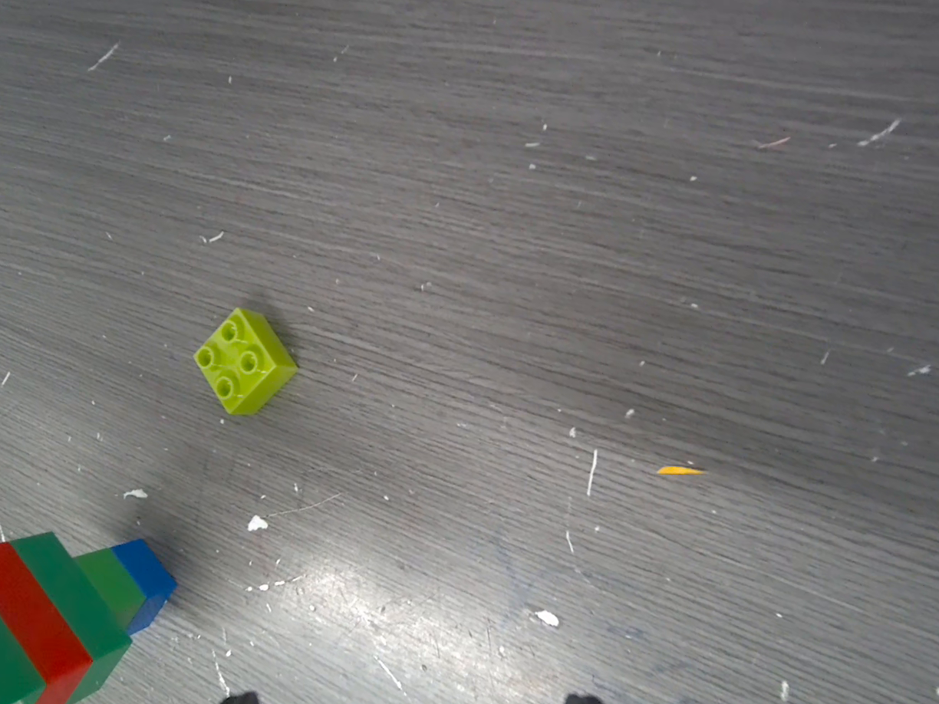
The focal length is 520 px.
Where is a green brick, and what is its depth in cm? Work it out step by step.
Pixel: (56, 570)
Opposite edges: (49, 532), (103, 682)
Apparent size = √((103 − 49)² + (682 − 532)²) = 159 px
True size ≈ 6.5 cm
Depth = focal length × true size / apparent size = 520 × 6.5 / 159 = 21.3 cm
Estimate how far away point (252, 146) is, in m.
0.249
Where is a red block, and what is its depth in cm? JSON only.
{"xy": [30, 616], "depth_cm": 20.0}
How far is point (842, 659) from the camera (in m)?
0.173
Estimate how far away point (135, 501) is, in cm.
27.8
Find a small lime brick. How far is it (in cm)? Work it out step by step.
Pixel: (245, 363)
Opposite edges: (214, 392), (274, 333)
Apparent size = √((274 − 214)² + (392 − 333)²) = 84 px
True size ≈ 3.6 cm
Depth = focal length × true size / apparent size = 520 × 3.6 / 84 = 22.3 cm
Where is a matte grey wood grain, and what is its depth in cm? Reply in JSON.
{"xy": [434, 139], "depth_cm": 21.8}
